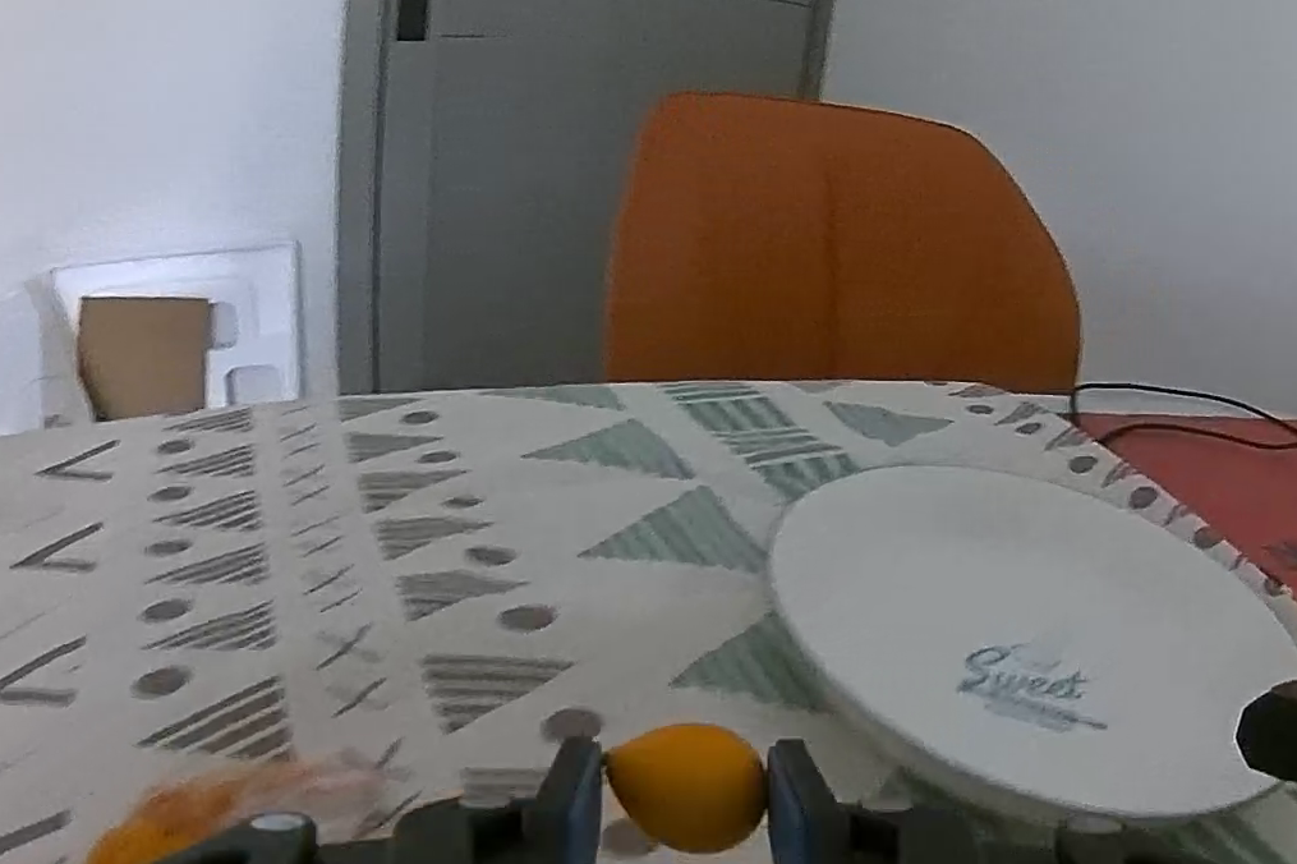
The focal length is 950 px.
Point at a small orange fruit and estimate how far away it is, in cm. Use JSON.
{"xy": [688, 781], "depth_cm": 13.4}
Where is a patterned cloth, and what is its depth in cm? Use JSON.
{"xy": [28, 632], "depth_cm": 28.5}
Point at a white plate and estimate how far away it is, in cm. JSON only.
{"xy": [1029, 643], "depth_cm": 35.5}
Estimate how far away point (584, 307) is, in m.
1.761
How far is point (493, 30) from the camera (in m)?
1.448
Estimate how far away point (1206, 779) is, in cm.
26.9
